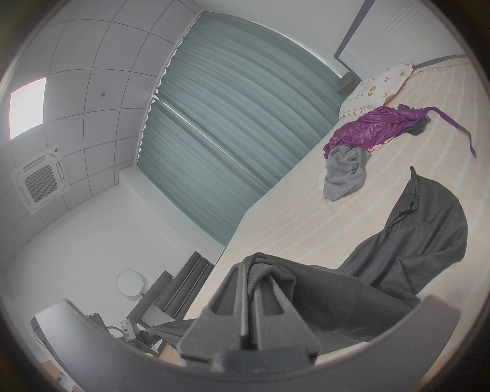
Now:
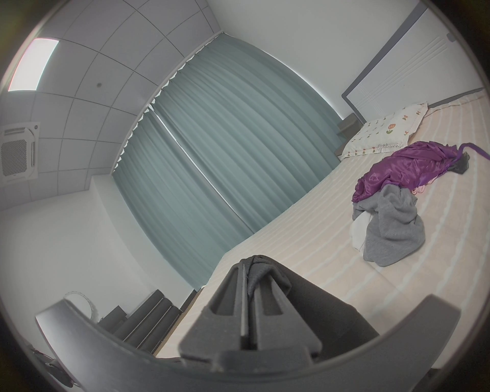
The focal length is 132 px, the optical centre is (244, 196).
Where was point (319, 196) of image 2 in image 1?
[315, 154]
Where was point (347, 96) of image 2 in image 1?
[339, 57]
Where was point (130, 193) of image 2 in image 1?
[157, 176]
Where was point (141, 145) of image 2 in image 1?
[157, 132]
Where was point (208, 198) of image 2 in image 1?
[226, 166]
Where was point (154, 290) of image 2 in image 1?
[192, 252]
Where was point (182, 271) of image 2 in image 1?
[213, 233]
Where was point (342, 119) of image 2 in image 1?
[340, 77]
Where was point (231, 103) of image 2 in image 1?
[230, 78]
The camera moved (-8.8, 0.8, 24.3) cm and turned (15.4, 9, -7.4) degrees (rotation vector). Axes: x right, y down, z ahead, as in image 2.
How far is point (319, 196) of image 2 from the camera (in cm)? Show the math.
Match in image 1: (315, 154)
Lens distortion: too large to triangulate
Estimated depth ≈ 83.5 cm
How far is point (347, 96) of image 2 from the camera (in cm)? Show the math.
Match in image 1: (339, 57)
Lens distortion: too large to triangulate
Estimated depth ≈ 83.2 cm
